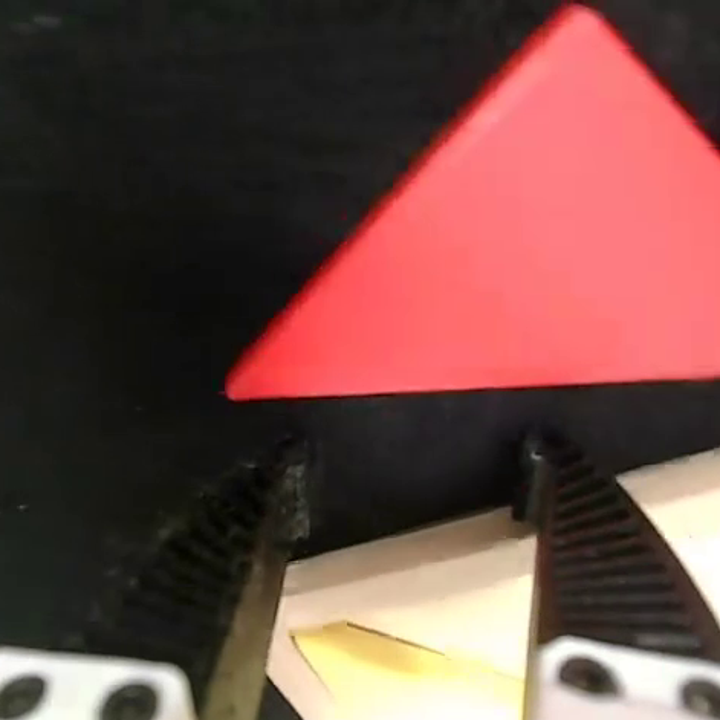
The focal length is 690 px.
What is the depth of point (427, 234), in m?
0.097
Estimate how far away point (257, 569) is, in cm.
9.8
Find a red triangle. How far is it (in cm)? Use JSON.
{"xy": [570, 260], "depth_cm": 9.9}
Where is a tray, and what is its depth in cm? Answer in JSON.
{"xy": [448, 574], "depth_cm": 12.8}
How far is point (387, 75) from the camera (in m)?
0.089
